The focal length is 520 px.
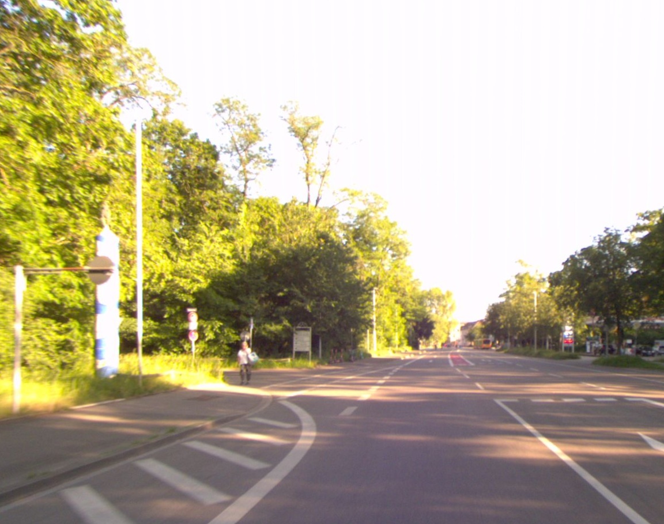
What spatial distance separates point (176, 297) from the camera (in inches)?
1449

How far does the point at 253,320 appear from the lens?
3335 cm

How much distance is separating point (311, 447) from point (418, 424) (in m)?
2.66

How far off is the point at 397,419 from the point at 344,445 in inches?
110

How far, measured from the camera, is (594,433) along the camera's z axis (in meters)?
8.36

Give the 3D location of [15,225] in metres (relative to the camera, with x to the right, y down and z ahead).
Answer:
(-9.28, -0.90, 18.32)

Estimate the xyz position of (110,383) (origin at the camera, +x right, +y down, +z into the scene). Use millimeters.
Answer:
(-5747, 3333, 14995)

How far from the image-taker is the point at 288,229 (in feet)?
120

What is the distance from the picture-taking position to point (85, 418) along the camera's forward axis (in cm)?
1193

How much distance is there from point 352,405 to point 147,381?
655 centimetres

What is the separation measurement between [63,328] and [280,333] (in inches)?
582

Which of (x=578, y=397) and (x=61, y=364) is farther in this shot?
(x=61, y=364)

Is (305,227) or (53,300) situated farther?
(305,227)

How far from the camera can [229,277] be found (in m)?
34.9

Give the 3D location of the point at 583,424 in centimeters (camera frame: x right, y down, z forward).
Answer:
(503, 318, 942)

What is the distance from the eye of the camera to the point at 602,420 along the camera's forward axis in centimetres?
985

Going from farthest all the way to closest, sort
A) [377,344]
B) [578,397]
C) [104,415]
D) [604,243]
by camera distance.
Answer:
1. [377,344]
2. [604,243]
3. [578,397]
4. [104,415]

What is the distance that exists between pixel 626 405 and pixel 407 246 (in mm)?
62021

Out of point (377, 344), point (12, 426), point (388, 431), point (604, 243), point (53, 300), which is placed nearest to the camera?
point (388, 431)

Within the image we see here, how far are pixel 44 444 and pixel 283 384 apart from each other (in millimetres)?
12812

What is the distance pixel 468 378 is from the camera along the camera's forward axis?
2258 centimetres

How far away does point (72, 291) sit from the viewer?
18.7 metres

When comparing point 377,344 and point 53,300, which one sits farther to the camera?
point 377,344
